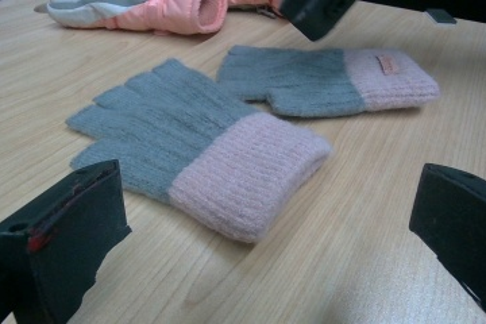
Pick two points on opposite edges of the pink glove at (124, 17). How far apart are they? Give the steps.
Actual span ≈ 18.5 cm
Edges: (51, 17), (223, 17)
Span in the image = 223 - 51 = 172 px
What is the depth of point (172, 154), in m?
0.164
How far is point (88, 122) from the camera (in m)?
0.194
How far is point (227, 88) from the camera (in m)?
0.215
